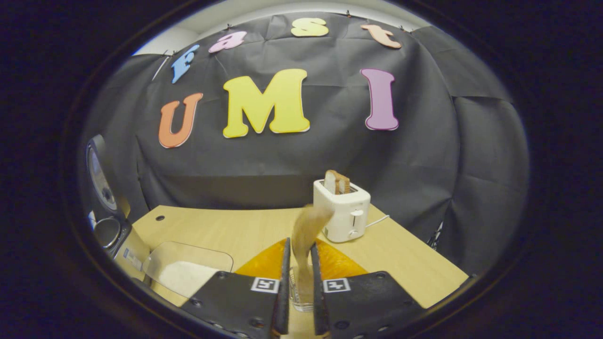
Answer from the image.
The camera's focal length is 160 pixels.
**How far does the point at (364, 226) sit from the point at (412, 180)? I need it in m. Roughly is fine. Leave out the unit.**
0.40

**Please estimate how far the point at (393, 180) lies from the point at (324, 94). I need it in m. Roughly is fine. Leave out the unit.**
0.49

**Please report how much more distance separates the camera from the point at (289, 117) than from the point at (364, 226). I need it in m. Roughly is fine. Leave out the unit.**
0.11

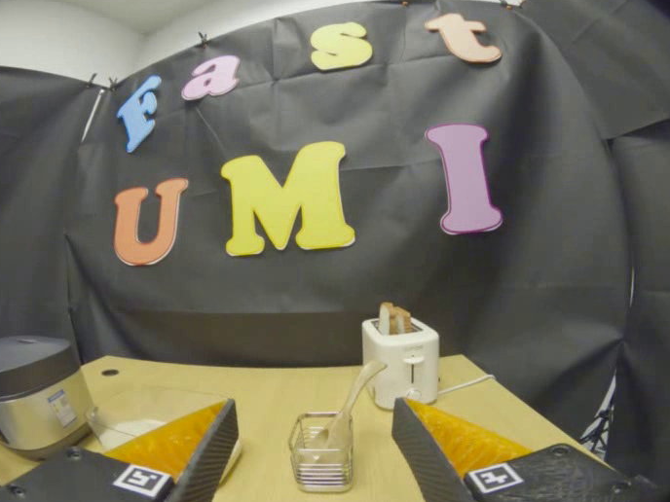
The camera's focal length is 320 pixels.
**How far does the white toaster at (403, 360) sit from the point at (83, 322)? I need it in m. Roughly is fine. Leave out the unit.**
1.15

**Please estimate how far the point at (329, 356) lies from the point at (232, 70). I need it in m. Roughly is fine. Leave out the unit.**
1.13

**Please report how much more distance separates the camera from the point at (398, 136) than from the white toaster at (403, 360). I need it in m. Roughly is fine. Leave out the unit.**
0.26

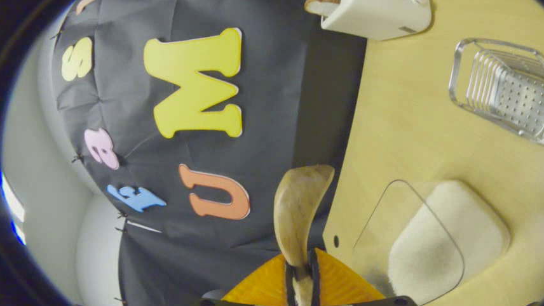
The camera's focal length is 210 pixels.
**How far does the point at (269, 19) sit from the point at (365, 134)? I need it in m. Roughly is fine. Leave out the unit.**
0.44

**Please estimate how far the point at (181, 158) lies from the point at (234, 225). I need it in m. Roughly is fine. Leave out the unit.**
0.48

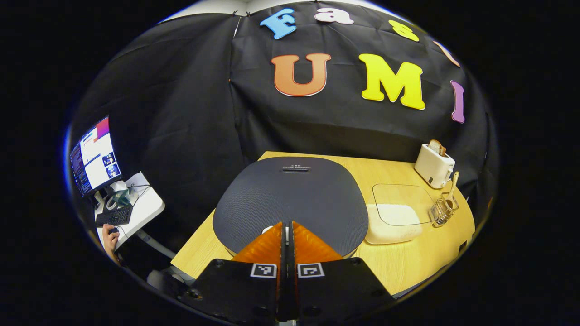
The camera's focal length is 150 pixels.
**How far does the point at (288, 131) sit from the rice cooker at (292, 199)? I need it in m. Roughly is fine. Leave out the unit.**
0.59

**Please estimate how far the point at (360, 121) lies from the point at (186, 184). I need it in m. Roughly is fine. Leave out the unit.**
0.99

